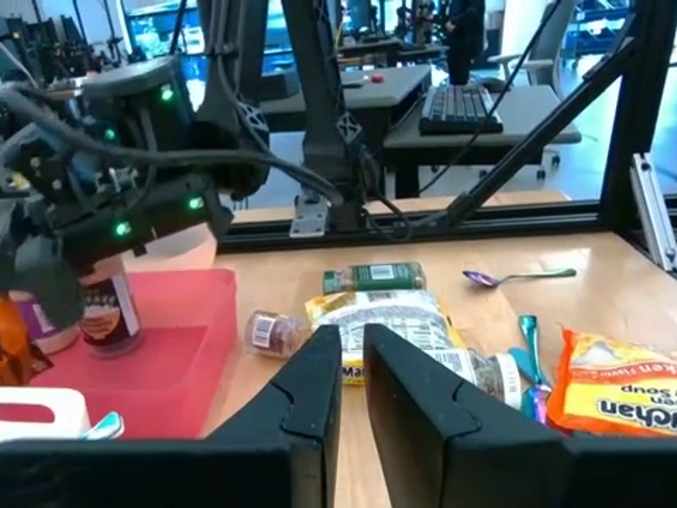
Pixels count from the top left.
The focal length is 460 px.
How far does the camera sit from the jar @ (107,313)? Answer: 43.3 cm.
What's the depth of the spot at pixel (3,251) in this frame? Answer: 30.3 cm.
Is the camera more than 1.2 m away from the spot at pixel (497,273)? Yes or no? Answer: No.
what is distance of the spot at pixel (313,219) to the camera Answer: 69.0 cm.
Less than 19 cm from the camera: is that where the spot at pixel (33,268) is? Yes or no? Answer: No.
